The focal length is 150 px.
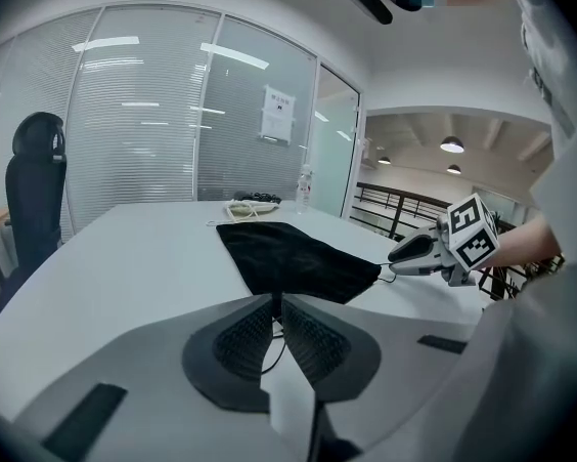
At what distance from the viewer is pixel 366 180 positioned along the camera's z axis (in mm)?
3328

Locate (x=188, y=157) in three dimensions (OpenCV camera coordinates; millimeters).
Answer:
(-761, -560, 965)

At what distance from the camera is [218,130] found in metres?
1.009

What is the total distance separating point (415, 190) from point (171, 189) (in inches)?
156.94

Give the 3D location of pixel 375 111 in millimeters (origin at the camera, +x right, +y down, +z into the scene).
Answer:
(1386, -1819, 1824)

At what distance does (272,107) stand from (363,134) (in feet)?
5.165

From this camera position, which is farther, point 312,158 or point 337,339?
point 312,158

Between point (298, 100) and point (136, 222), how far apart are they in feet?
5.614

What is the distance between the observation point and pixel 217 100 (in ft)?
2.945

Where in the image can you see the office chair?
[38, 194]

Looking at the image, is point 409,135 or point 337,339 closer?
point 337,339

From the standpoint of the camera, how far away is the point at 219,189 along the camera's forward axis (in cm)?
120.9

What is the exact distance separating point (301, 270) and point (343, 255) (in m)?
0.116

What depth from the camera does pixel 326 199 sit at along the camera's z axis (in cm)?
228.1

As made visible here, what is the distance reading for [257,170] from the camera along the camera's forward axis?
134.6cm

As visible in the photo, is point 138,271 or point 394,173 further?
point 394,173

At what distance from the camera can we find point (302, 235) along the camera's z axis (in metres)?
0.446

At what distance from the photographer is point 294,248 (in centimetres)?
36.6
